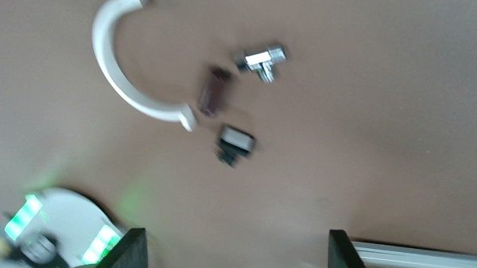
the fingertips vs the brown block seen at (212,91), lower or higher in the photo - lower
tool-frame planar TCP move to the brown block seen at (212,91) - left: 4.5 cm; up: 9.1 cm
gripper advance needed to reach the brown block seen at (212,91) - 23.0 cm
